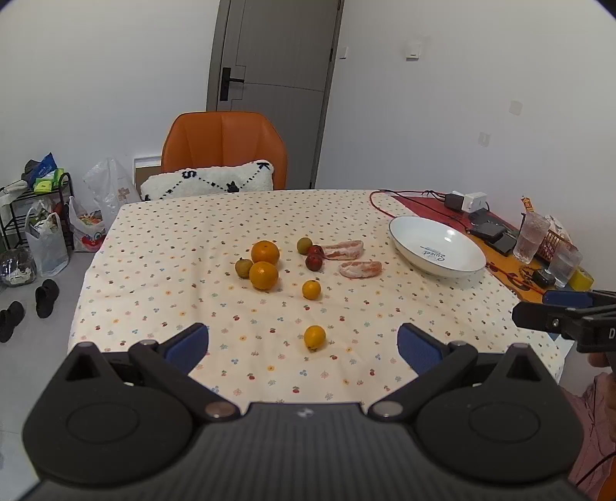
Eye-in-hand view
How far from the camera would you say the small orange at (264, 273) is in centimeters? It's roughly 36.3 cm from the lens.
Check whether the width of the small orange at (264, 273) is under 2.1 cm. Return a boolean. False
Give the 3D distance separating the white bowl at (433, 246) and the red fruit at (313, 261). Give it in centimeters. About 28.7 cm.
How far is the red fruit at (313, 261) from me, looking through this camera in centimeters? It's roughly 42.4 cm from the lens.
